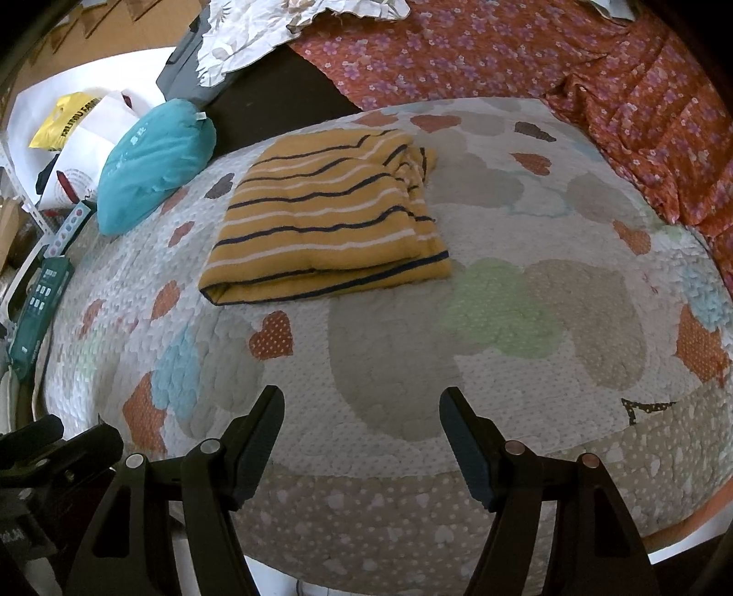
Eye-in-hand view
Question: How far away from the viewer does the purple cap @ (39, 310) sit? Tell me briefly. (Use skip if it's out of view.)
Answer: skip

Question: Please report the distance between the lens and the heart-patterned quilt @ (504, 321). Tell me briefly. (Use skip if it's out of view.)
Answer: Depth: 0.187 meters.

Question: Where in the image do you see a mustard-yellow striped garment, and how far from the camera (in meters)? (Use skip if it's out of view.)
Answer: (330, 220), 0.217 meters

